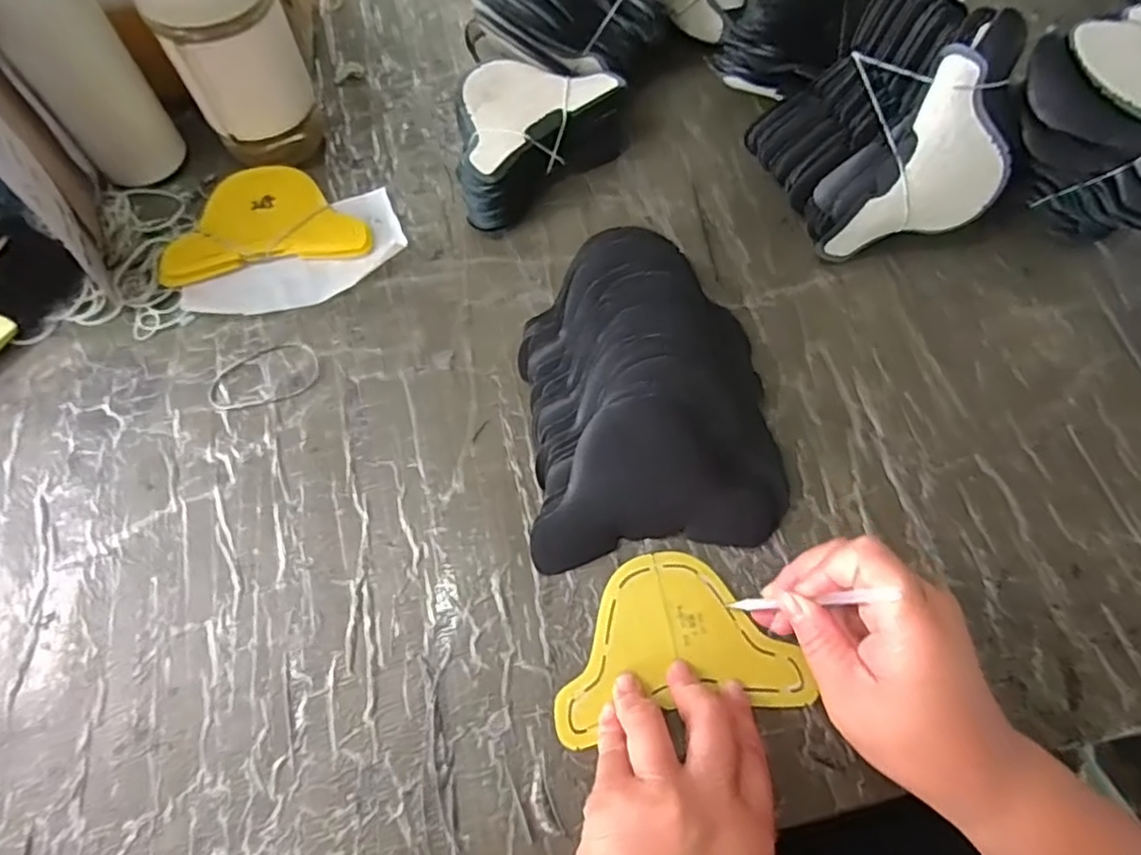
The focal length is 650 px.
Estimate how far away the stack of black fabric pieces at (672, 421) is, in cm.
39.3
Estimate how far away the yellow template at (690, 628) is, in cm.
35.6
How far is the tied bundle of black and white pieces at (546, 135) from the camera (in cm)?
48.8
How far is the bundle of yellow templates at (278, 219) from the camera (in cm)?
47.5
